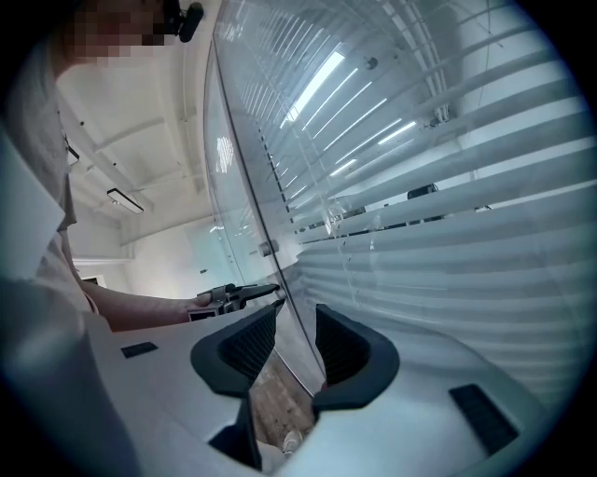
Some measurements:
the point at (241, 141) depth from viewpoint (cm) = 29.4
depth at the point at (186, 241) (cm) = 335.8
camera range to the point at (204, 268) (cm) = 346.6
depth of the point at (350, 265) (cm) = 17.3
